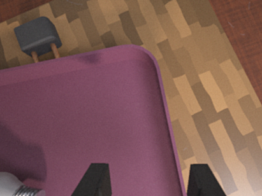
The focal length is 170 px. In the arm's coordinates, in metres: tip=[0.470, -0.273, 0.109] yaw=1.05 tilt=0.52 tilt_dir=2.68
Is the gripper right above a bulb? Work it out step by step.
Bulb: at (13, 193)
Where the gripper would land: (152, 163)
Offset right in the picture ≈ -0.107 m
Offset up in the picture ≈ -0.021 m
Picture right, in the arm's axes = (cos(yaw), sin(yaw)) = (cos(1.05), sin(1.05)) = (0.498, 0.867)
Picture up, in the arm's axes = (-sin(yaw), cos(yaw)) = (-0.867, 0.498)
Move = offset right × picture right + offset up × picture up = -0.107 × (0.498, 0.867) + (-0.021) × (-0.867, 0.498) = (-0.035, -0.103) m
Target = tip + move = (0.470, -0.273) + (-0.035, -0.103) = (0.435, -0.376) m
Length of the move = √((-0.035)² + (-0.103)²) = 0.109 m
Lined up (within 0.02 m)? 0.109 ≥ 0.02, so no
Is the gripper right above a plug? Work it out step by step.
Plug: at (38, 37)
Where the gripper would land: (152, 163)
Offset right in the picture ≈ -0.100 m
Offset up in the picture ≈ 0.110 m
Picture right, in the arm's axes = (cos(yaw), sin(yaw)) = (cos(1.05), sin(1.05)) = (0.498, 0.867)
Picture up, in the arm's axes = (-sin(yaw), cos(yaw)) = (-0.867, 0.498)
Move = offset right × picture right + offset up × picture up = -0.100 × (0.498, 0.867) + 0.110 × (-0.867, 0.498) = (-0.145, -0.032) m
Target = tip + move = (0.470, -0.273) + (-0.145, -0.032) = (0.325, -0.305) m
Length of the move = √((-0.145)² + (-0.032)²) = 0.148 m
Lined up (within 0.02 m)? 0.148 ≥ 0.02, so no
